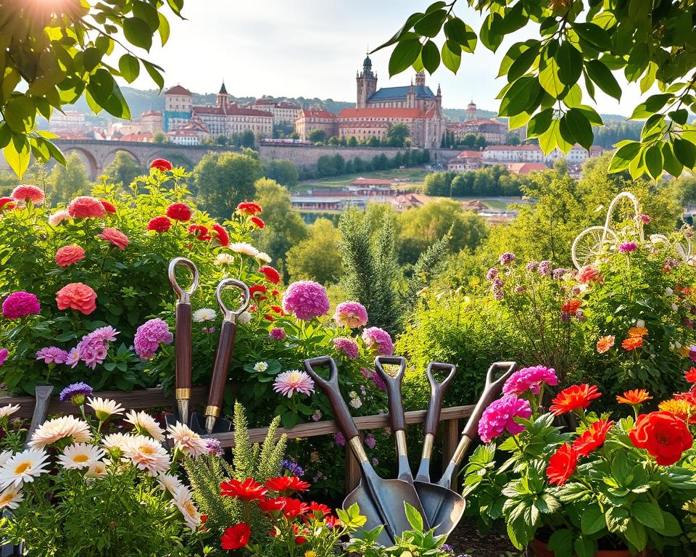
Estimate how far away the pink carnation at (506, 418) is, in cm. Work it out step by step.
Edges: (480, 418), (529, 418)
Physical size: about 11.5 cm
Apparent size = 529 - 480 = 49 px
Focal length: about 730 px
Depth = focal length * physical size / apparent size = 730 * 11.5 / 49 = 171.3 cm
